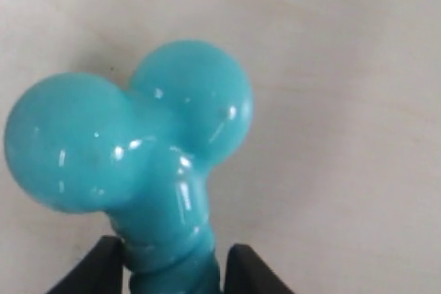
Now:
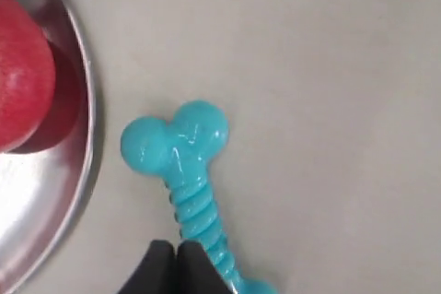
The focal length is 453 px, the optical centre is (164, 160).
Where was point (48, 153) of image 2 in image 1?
out of view
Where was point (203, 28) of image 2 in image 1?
out of view
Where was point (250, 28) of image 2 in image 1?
out of view
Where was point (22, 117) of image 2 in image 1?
out of view
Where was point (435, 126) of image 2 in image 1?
out of view
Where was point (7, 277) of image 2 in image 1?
out of view
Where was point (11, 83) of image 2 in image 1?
out of view
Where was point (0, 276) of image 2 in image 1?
out of view
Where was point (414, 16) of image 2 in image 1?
out of view
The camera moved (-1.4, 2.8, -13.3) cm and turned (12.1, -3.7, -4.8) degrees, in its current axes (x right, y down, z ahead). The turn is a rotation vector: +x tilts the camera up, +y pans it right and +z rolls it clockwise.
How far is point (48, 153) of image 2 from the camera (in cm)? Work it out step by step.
In image 1: out of view, so can't triangulate
Estimated depth ≈ 26.3 cm
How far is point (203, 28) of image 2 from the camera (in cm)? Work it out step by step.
In image 1: out of view, so can't triangulate
Estimated depth ≈ 26.8 cm
